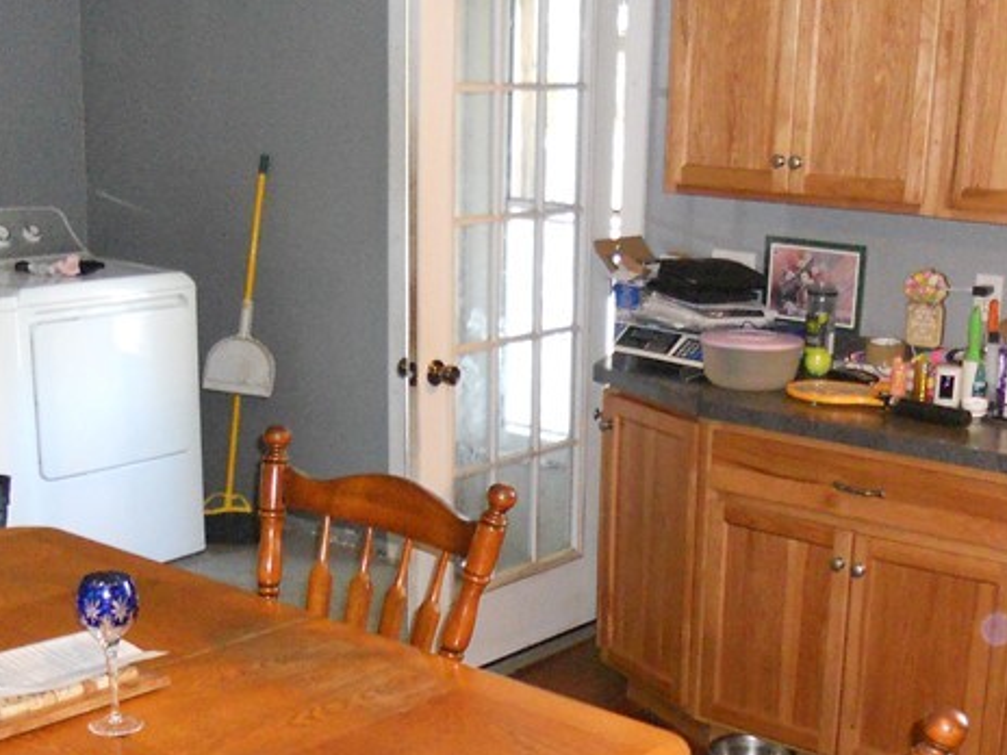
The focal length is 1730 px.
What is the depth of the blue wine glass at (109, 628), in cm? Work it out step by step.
Endpoints: (106, 570), (111, 738)
Physical size: about 23.9 cm
Size in the image = sqrt((111 - 106)^2 + (738 - 570)^2) = 168 px
Distance = focal length * physical size / size in the image = 1730 * 23.9 / 168 = 246.1 cm
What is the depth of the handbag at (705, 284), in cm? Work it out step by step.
Endpoints: (647, 282), (765, 284)
Physical size: about 31.0 cm
Size in the image = sqrt((765 - 647)^2 + (284 - 282)^2) = 118 px
Distance = focal length * physical size / size in the image = 1730 * 31.0 / 118 = 454.5 cm
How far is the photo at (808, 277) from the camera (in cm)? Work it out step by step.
Endpoints: (765, 283), (864, 283)
Physical size: about 26.0 cm
Size in the image = 864 - 765 = 99 px
Distance = focal length * physical size / size in the image = 1730 * 26.0 / 99 = 454.3 cm
